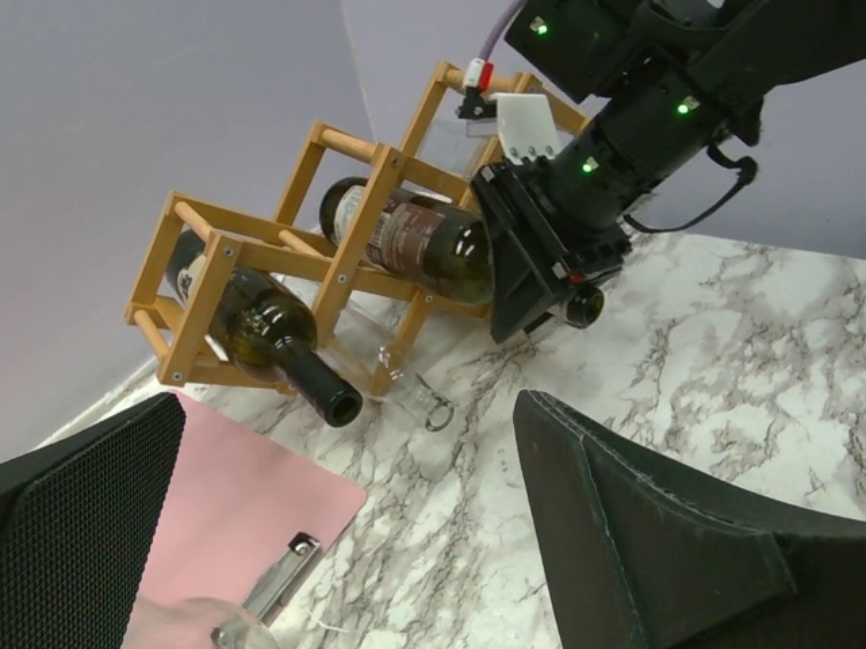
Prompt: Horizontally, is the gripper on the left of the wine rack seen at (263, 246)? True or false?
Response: false

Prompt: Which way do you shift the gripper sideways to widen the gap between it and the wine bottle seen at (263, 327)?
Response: right

